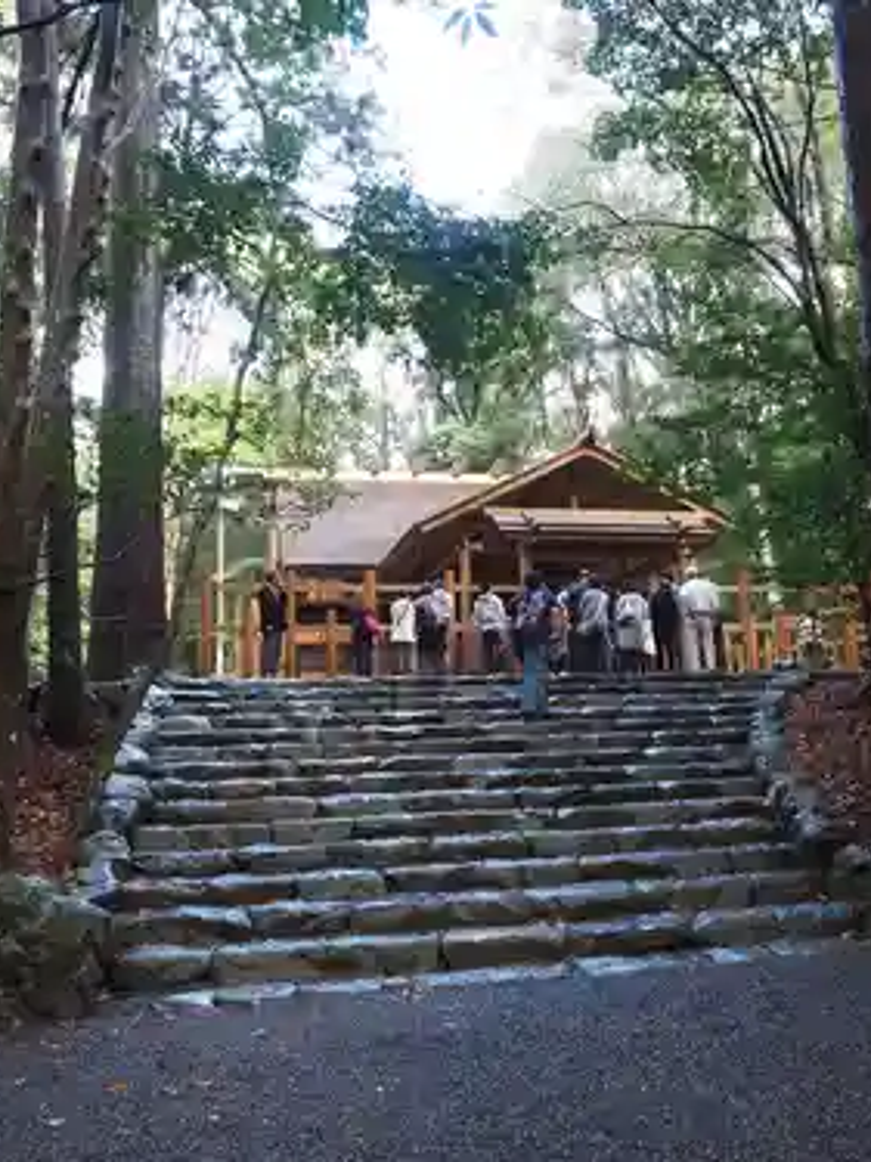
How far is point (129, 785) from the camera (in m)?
8.016
